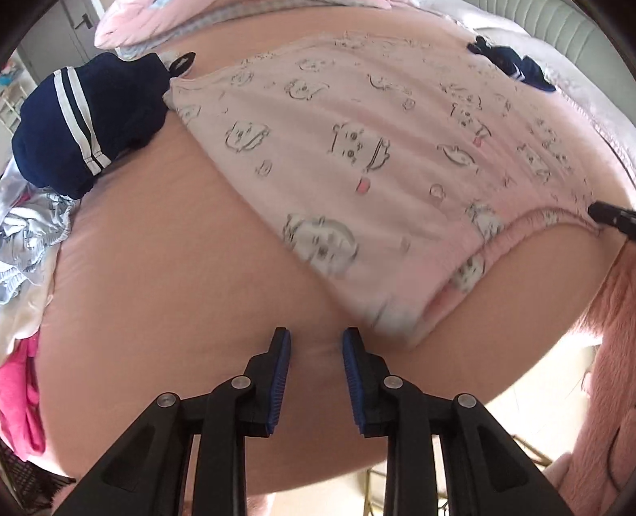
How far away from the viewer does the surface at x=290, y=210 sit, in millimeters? It's roughly 127 mm from the lens.
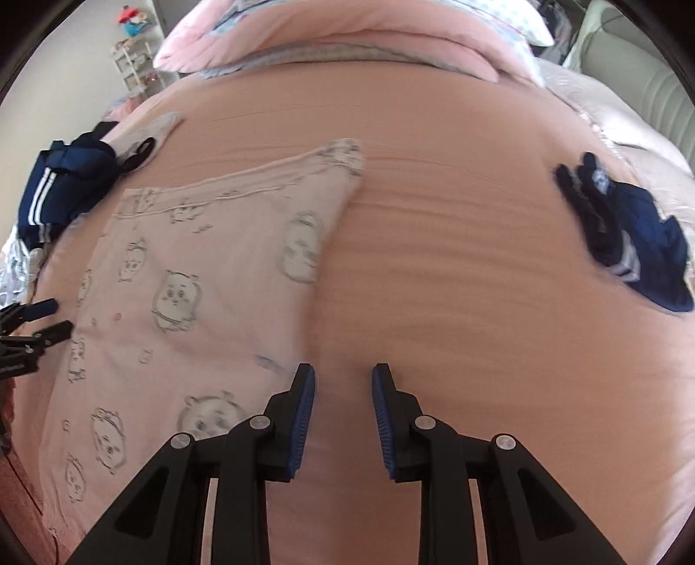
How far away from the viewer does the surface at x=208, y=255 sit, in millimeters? It's roughly 145 mm from the lens.
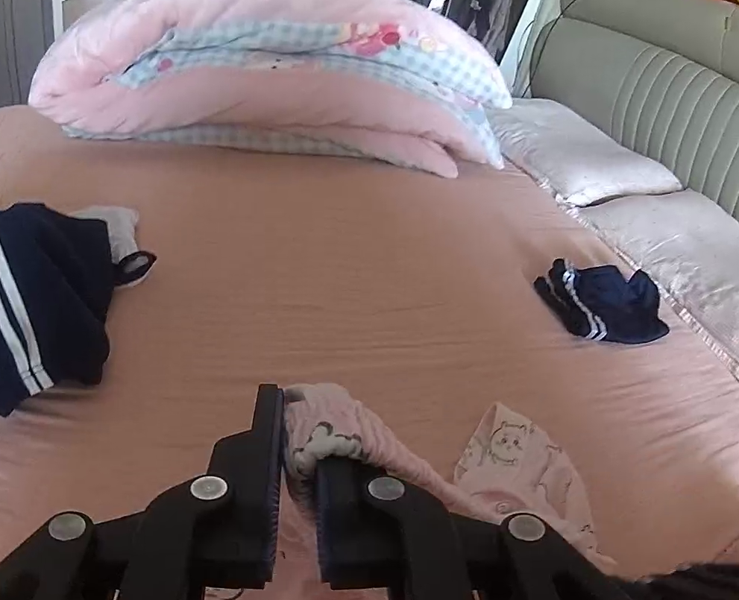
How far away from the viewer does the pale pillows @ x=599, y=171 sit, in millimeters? It's roughly 830 mm from the lens.
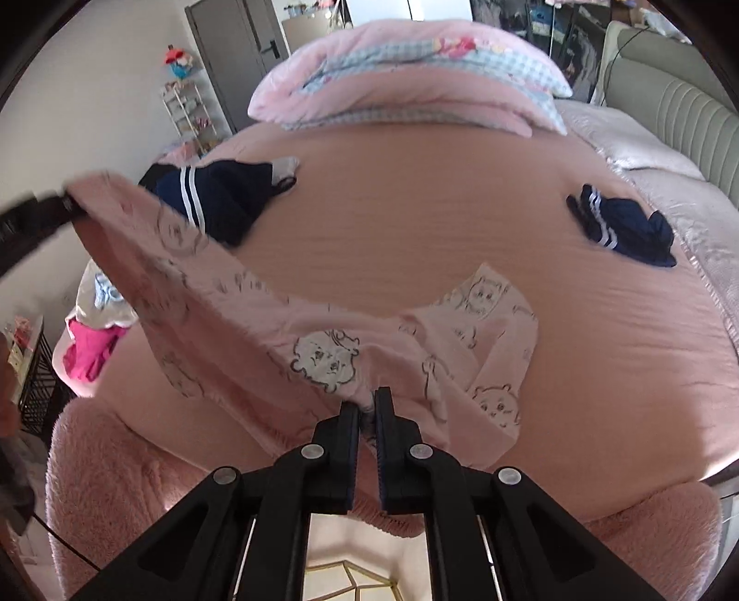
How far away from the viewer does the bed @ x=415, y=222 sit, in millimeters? It's roughly 320 mm from the lens.
